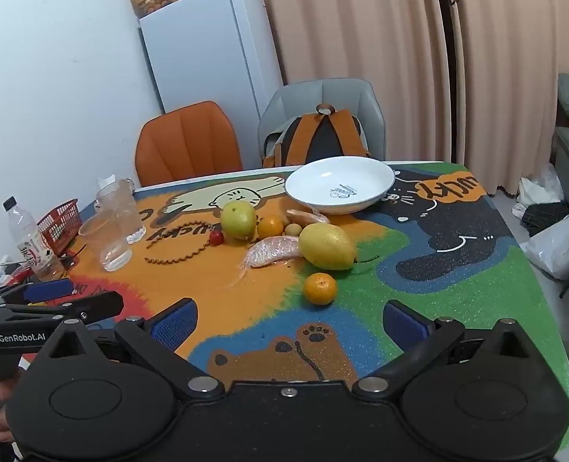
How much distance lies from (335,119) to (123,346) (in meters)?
0.930

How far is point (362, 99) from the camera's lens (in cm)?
88.2

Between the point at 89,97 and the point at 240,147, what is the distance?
73.5cm

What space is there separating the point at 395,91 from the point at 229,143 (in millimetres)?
979

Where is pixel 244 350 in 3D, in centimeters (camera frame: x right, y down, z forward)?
(-4.6, 13.5, 30.6)

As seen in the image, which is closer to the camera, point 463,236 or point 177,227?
point 463,236

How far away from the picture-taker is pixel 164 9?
947 mm

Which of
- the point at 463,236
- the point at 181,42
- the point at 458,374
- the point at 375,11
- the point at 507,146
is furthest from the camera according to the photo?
the point at 507,146

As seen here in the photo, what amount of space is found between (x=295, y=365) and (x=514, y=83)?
188.3cm

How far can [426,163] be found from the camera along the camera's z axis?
0.597 m

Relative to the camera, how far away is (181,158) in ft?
4.023

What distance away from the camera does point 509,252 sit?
12.75 inches

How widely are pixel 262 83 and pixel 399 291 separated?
1105 mm

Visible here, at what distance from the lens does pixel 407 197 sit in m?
0.493

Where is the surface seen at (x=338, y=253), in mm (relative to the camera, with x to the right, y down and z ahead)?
(66, 27, 351)

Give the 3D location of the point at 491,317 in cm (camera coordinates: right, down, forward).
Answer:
(23.7, 9.9, 25.8)

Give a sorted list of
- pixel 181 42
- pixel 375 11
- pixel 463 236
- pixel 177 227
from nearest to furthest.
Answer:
pixel 463 236 < pixel 177 227 < pixel 181 42 < pixel 375 11

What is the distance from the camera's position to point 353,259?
35.5 cm

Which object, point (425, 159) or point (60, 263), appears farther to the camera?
point (425, 159)

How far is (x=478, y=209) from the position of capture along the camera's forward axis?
0.417m

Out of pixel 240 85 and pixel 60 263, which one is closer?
pixel 60 263

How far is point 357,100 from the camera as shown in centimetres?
89.3

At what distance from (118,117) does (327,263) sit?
3.729 ft
